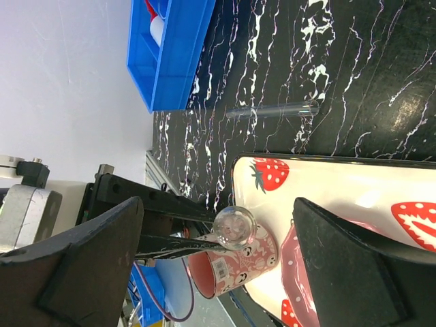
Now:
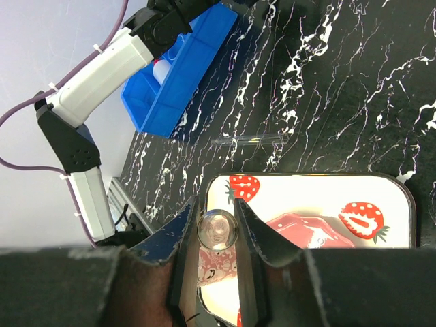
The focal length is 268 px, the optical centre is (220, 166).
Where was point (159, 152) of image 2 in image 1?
[180, 125]
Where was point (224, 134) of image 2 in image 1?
[241, 103]
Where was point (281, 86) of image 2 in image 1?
[303, 30]
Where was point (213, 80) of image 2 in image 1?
[218, 31]
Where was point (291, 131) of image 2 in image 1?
[322, 96]
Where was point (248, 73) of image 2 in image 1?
[257, 16]
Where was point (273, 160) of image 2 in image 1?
[302, 136]
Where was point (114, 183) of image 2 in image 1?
[148, 157]
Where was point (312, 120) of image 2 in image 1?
[350, 79]
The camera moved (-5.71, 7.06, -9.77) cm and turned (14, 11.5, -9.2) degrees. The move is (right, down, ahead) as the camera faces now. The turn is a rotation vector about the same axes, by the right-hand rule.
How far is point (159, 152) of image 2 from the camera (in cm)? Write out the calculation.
In image 1: (180, 125)
Lens distortion: small
Without the rotation = (180, 125) rotated by (-14, -11.5, 9.2) degrees = (125, 180)
Disparity in x = 125 - 159 = -34 px
Pixels from centre = 125 - 220 = -95 px
Depth = (focal length · move right - pixels from centre · move ahead) / disparity = (268 · (-5.71) - (-95) · (-9.77)) / (-34) = (-1530.28 - 928.15) / (-34) = -2458.43 / (-34) = 72.3 cm
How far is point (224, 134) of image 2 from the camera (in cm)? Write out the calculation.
In image 1: (241, 103)
Lens distortion: small
Without the rotation = (241, 103) rotated by (-14, -11.5, 9.2) degrees = (192, 169)
Disparity in y = 169 - 134 = 35 px
Pixels from centre = 169 - 166 = 3 px
Depth = (focal length · move down - pixels from centre · move ahead) / disparity = (268 · 7.06 - 3 · (-9.77)) / 35 = (1892.08 - (-29.31)) / 35 = 1921.39 / 35 = 54.9 cm
